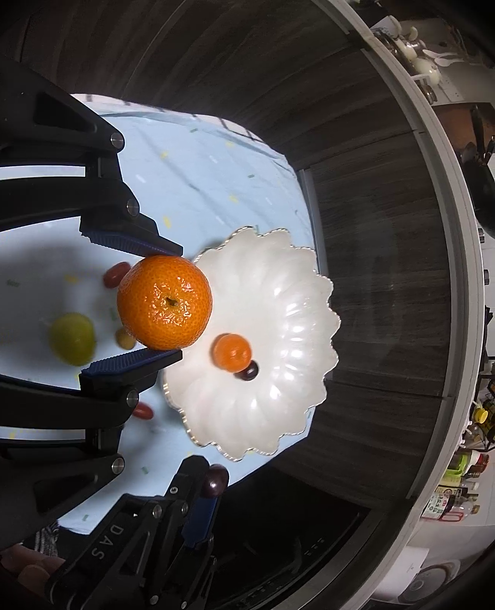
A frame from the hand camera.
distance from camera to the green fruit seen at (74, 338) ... 15.7 cm.
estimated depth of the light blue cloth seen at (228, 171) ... 30.7 cm.
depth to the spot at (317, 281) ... 34.4 cm.
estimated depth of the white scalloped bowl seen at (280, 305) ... 35.8 cm.
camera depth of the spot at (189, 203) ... 27.1 cm.
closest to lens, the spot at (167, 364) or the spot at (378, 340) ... The spot at (167, 364).
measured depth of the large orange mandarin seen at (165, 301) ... 9.4 cm.
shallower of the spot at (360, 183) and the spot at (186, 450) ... The spot at (186, 450).
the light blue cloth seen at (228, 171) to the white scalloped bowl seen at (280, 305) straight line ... 21.8 cm.
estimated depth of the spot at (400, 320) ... 42.6 cm.
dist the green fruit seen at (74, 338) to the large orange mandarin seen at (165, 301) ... 12.4 cm.
